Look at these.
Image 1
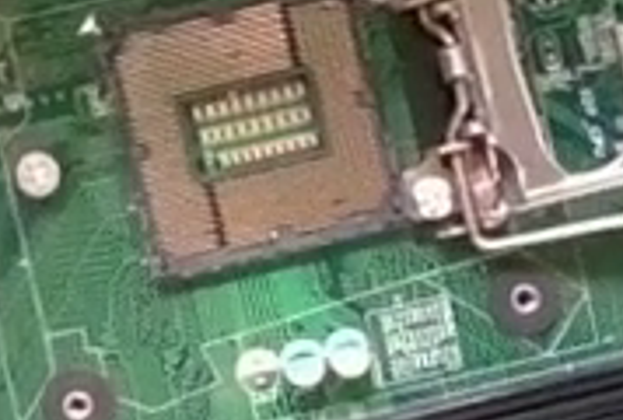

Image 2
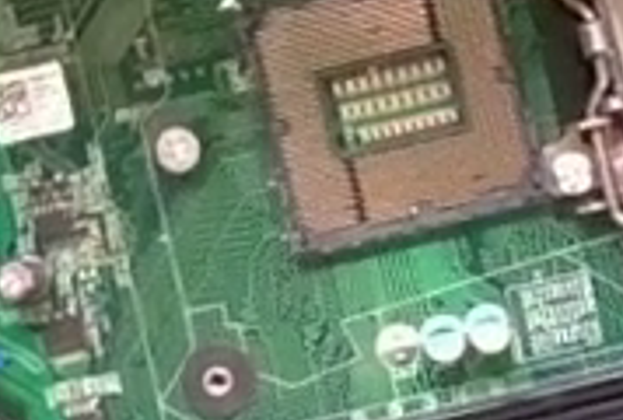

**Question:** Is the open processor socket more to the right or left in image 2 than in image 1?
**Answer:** right

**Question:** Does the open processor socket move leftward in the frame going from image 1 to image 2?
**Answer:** no

